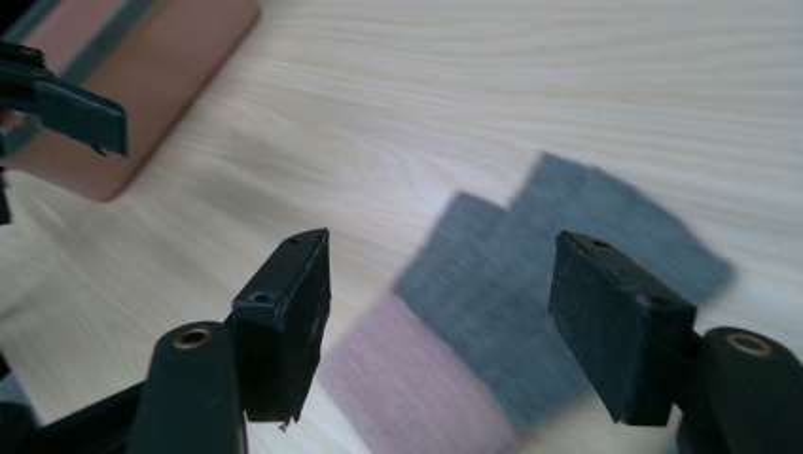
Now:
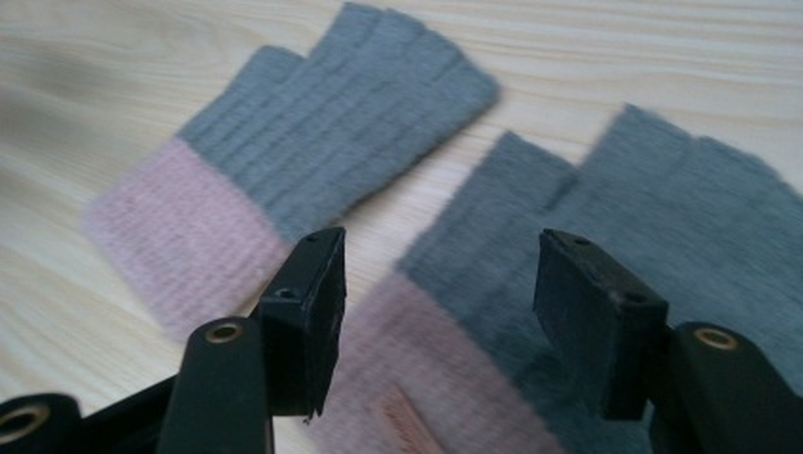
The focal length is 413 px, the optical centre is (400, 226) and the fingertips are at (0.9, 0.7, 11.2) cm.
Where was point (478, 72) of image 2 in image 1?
[708, 254]
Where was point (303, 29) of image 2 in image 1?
[496, 171]
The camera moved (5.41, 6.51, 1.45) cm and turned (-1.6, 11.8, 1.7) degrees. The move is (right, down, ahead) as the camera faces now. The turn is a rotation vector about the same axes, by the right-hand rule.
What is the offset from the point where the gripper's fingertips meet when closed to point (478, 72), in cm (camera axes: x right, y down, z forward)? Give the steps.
Match in image 1: (708, 254)
Lens distortion: small
Without the rotation = (708, 254) rotated by (1.6, -11.8, -1.7) degrees = (592, 233)
Parallax in y = 233 − 72 = 161 px
Pixels from centre = 233 − 226 = 7 px
Depth = (focal length × move down − pixels from centre × move ahead) / parallax = (413 × 6.51 − 7 × 1.45) / 161 = (2688.63 − 10.15) / 161 = 2678.48 / 161 = 16.6 cm
Right of the camera = (x − centre x) × depth / focal length = (478 − 400) × 16.6 / 413 = 3.1 cm
Down from the camera = (y − centre y) × depth / focal length = (72 − 226) × 16.6 / 413 = -6.2 cm
From the fingertips = (right, down, depth) − fingertips = (3.1, -6.2, 16.6) − (0.9, 0.7, 11.2) = (2.2, -6.9, 5.4) cm
If I closed now, would that point be between the fingertips? no
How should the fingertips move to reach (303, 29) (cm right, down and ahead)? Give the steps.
Match in image 1: (496, 171)
Lens distortion: small
Without the rotation = (496, 171) rotated by (1.6, -11.8, -1.7) degrees = (408, 159)
Parallax in y = 159 − 29 = 130 px
Pixels from centre = 159 − 226 = -67 px
Depth = (focal length × move down − pixels from centre × move ahead) / parallax = (413 × 6.51 − (-67) × 1.45) / 130 = (2688.63 − (-97.15)) / 130 = 2785.78 / 130 = 21.4 cm
Right of the camera ≈ -5.1 cm
Down from the camera ≈ -10.4 cm
From the fingertips = (right, down, depth) − fingertips = (-5.1, -10.4, 21.4) − (0.9, 0.7, 11.2) = (-6.0, -11.1, 10.2) cm
If I closed now, would that point be between the fingertips? no
